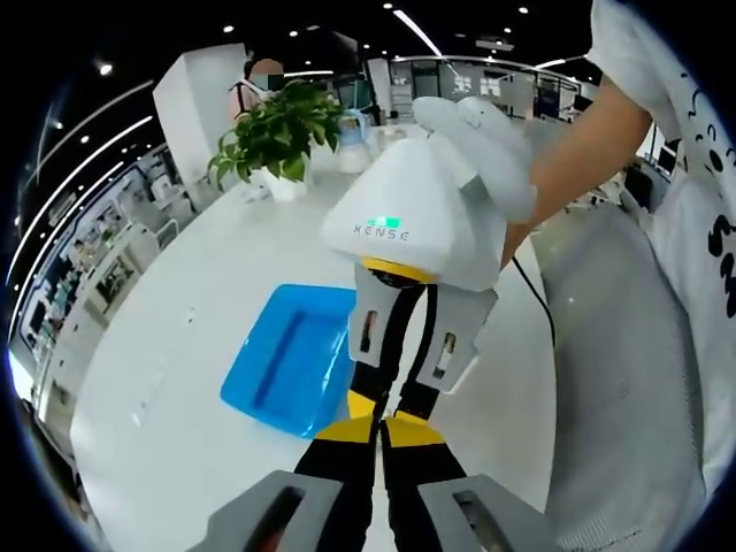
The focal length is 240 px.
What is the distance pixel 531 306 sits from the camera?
0.945ft

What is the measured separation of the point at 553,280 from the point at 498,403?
0.684ft

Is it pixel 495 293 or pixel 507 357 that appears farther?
pixel 507 357

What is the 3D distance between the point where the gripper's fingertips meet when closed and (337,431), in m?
0.036

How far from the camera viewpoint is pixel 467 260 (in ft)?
0.247

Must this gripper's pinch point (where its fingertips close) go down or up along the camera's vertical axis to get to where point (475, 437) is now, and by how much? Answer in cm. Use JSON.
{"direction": "down", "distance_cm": 7.8}

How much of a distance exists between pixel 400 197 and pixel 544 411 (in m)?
0.261

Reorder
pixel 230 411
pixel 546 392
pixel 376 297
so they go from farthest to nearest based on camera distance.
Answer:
pixel 230 411 → pixel 546 392 → pixel 376 297

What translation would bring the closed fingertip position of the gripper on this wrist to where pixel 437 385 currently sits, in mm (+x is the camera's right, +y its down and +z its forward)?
(29, -8, 17)

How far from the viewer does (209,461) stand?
0.643 ft

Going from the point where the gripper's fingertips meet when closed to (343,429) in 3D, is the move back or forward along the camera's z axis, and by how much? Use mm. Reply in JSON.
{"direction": "back", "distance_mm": 26}

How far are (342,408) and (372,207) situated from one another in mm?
226

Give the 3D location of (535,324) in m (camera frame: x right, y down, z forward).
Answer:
(0.198, 0.033, 0.269)

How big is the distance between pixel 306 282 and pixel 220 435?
26.8cm

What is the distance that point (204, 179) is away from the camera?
74.91 inches

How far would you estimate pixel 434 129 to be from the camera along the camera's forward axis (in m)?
0.071

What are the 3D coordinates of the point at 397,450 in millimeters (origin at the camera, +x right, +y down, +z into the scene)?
(5, 55, 76)

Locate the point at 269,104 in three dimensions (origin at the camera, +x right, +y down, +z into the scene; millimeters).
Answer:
(-297, -514, 433)

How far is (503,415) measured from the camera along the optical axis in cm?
20.7

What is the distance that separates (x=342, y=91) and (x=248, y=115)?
5289 millimetres

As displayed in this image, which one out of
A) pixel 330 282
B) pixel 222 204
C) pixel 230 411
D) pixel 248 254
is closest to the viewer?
pixel 230 411

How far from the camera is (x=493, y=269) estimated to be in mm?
93

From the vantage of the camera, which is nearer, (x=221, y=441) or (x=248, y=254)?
(x=221, y=441)

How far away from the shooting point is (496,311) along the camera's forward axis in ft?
0.963

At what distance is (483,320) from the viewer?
4.81 inches

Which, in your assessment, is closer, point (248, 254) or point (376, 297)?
point (376, 297)

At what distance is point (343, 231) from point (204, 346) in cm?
38.6
